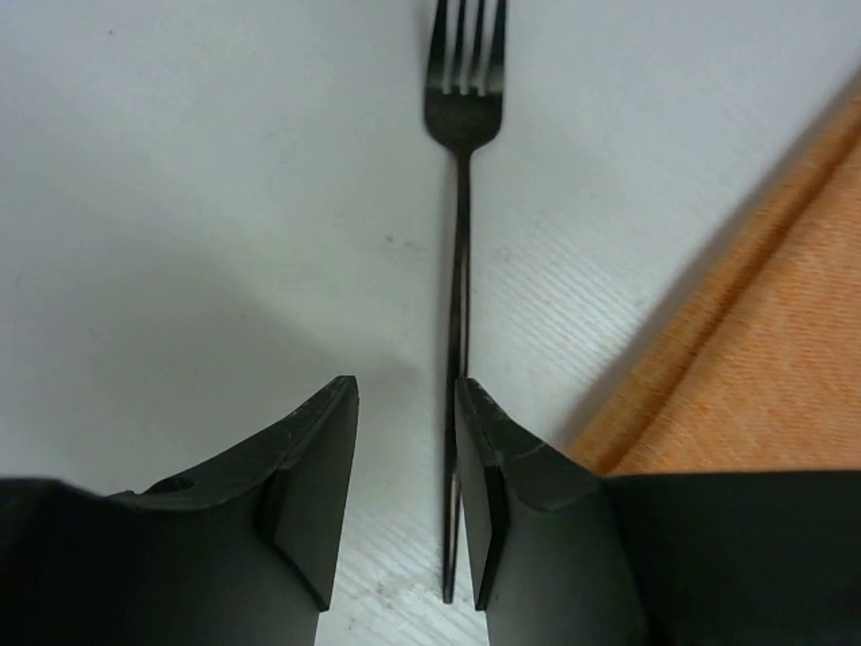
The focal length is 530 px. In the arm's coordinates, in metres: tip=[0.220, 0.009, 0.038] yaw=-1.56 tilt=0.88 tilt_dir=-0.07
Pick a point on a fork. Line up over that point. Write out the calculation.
Fork: at (463, 121)
Where the gripper would land: (408, 378)
Gap right in the picture ≈ 0.018 m
Gap up in the picture ≈ 0.085 m
Picture right, in the arm's axes = (cos(yaw), sin(yaw)) = (cos(-1.56), sin(-1.56)) = (0.011, -1.000)
Picture up, in the arm's axes = (-sin(yaw), cos(yaw)) = (1.000, 0.011)
Move = gap right × picture right + gap up × picture up = 0.018 × (0.011, -1.000) + 0.085 × (1.000, 0.011) = (0.085, -0.017) m
New position = tip + move = (0.220, 0.009) + (0.085, -0.017) = (0.305, -0.008) m
Length of the move = √(0.085² + (-0.017)²) = 0.087 m
Lined up to begin with (within 0.02 m)? 0.087 ≥ 0.02, so no
